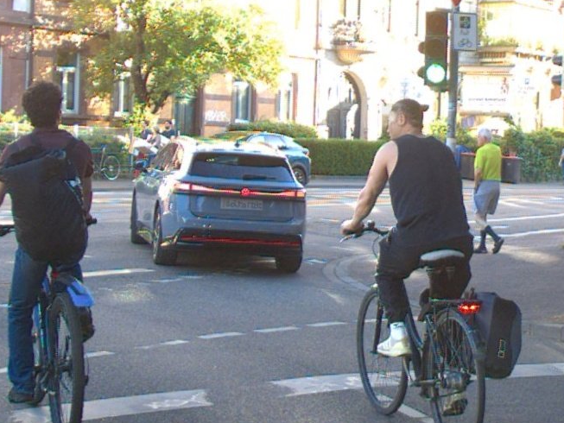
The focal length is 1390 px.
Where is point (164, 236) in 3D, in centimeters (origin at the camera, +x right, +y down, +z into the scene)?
(-140, 29, 1714)

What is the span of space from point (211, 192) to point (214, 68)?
28.0 m

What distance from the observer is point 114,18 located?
45.4 m

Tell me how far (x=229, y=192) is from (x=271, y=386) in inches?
317

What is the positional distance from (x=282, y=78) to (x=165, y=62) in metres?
4.13

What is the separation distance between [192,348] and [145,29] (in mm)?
34670

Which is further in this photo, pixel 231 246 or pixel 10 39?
pixel 10 39

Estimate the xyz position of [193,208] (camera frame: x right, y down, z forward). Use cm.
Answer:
(-103, -4, 1673)

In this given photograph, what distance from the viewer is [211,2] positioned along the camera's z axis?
42214mm

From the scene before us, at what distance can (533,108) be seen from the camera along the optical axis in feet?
221

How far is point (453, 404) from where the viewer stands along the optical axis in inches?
283

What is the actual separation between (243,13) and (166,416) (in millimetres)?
38447

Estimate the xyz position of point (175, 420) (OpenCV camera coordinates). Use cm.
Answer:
(-57, 110, 786)

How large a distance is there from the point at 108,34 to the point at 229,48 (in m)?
7.09

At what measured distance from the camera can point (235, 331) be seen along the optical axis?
11671 mm

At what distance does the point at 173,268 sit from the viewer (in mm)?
17260

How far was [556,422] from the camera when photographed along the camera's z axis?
311 inches

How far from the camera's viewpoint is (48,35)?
46.4m

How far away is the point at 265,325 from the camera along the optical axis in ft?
39.4
